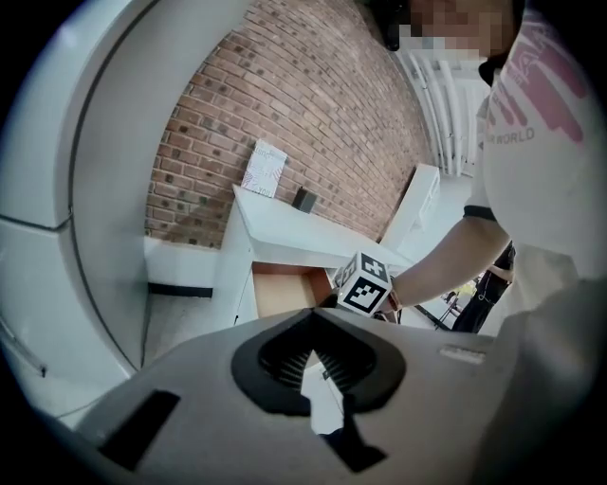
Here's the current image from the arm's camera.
farthest of the surface at (438, 205) and the surface at (224, 322) = The surface at (438, 205).
the surface at (410, 216) depth from viewpoint = 150.3cm.
dist the surface at (189, 259) to the surface at (438, 205) = 333.5cm.
less depth (the surface at (376, 146) vs the surface at (181, 288)) = The surface at (181, 288).
true distance the surface at (376, 146) to the surface at (410, 216) = 94.1cm.
